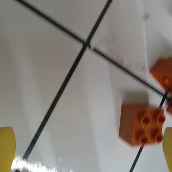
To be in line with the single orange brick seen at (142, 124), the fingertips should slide 4.4 cm to the right.
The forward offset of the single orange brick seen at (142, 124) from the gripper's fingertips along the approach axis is 5.1 cm.
